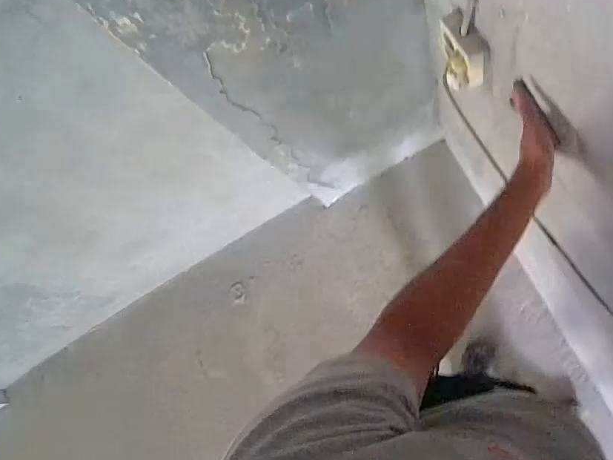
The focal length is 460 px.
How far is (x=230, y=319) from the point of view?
63.33 inches

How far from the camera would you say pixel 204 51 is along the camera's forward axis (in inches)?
28.38

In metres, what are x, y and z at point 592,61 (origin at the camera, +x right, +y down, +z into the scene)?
(0.264, -0.159, 0.346)

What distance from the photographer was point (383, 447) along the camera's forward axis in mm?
242

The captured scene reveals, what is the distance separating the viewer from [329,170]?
1355 mm

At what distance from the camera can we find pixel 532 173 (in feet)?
1.57

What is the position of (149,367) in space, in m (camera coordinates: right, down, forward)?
(-0.646, 0.535, 1.671)

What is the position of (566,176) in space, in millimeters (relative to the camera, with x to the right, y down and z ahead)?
(373, -73, 578)

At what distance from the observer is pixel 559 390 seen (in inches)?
51.13

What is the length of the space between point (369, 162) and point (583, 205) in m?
0.89

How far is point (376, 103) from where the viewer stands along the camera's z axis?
1.09 metres

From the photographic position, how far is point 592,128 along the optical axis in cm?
42.2

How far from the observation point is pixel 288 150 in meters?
1.17
